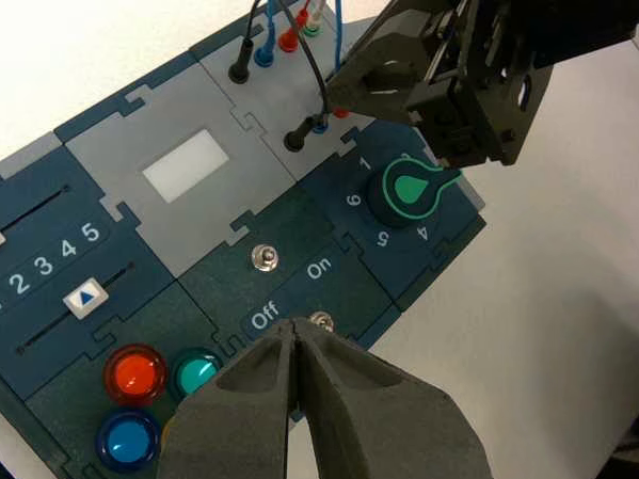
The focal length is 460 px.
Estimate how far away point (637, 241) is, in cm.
49.5
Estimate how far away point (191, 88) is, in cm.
28.8
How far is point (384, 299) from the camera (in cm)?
29.9
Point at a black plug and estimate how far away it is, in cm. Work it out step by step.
Pixel: (239, 74)
Endpoints: (237, 83), (243, 40)
Apparent size = sqrt((243 - 237)^2 + (83 - 40)^2) = 43 px
Physical size ≈ 2.6 cm
Depth = focal length * physical size / apparent size = 460 * 2.6 / 43 = 27.8 cm
